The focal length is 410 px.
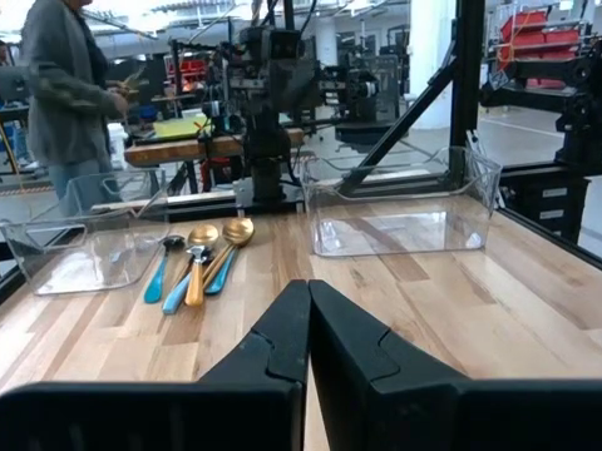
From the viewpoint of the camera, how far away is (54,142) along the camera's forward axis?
1.397m

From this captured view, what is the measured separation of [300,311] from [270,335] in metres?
0.013

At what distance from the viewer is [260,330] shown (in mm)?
74

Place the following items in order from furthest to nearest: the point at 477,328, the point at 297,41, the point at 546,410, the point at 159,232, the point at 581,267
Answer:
the point at 159,232, the point at 297,41, the point at 581,267, the point at 477,328, the point at 546,410

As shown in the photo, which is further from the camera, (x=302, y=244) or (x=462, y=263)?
(x=302, y=244)

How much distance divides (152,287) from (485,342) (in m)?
0.384

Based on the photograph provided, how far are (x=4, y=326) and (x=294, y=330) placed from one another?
0.528 metres

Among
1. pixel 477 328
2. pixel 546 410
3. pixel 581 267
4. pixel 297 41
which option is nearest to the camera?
pixel 546 410

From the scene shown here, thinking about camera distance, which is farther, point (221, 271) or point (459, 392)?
point (221, 271)

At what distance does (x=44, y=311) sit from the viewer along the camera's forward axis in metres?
0.480

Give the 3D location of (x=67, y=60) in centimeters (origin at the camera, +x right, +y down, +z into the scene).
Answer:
(-81.7, -57.7, 135.6)

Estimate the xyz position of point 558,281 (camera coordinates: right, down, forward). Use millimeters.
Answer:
(282, 62, 463)

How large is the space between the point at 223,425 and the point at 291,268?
508mm

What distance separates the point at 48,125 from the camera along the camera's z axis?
4.532ft

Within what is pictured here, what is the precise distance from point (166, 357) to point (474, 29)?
2.245 feet

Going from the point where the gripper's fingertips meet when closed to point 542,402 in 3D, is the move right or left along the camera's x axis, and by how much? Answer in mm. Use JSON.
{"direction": "right", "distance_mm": 19}

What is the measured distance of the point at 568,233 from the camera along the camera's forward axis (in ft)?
2.687

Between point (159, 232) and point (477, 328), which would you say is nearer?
point (477, 328)

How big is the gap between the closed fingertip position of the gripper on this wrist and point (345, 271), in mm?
418

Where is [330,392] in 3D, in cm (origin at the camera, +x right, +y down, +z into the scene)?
(0.6, 3.3, 8.1)

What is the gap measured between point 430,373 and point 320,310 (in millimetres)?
31

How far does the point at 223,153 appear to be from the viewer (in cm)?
170.0

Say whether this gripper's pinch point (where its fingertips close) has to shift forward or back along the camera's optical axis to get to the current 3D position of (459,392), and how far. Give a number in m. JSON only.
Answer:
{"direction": "back", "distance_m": 0.072}

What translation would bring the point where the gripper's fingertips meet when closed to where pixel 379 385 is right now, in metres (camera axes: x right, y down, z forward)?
(0.009, 0.003, -0.052)

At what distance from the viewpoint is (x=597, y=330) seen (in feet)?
1.255

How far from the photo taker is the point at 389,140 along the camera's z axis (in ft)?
2.456

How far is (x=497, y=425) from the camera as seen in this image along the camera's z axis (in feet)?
0.122
